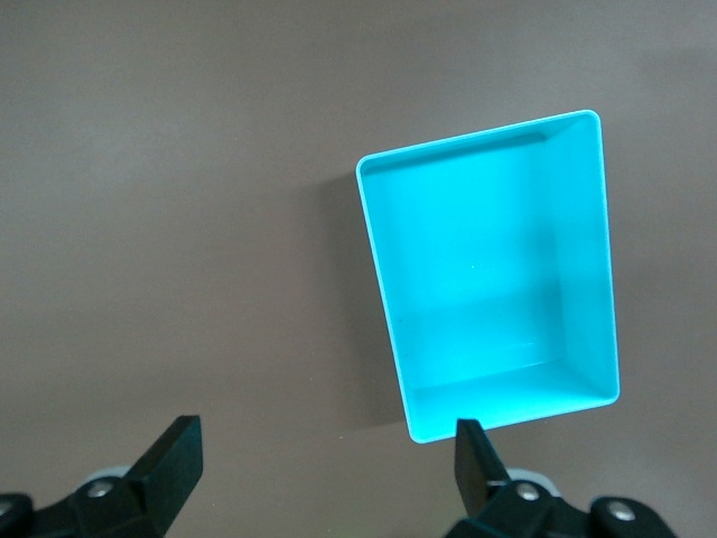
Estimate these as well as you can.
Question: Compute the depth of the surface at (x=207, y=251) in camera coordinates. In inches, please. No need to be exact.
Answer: 21 in.

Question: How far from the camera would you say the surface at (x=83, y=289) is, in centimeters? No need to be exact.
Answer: 54 cm.

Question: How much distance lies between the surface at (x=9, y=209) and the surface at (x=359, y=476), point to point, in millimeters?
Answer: 560 mm.

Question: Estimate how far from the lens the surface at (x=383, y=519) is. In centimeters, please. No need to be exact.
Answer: 62 cm.

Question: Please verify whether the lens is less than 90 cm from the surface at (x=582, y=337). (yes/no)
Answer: Yes.

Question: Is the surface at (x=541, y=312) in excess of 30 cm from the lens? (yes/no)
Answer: Yes.

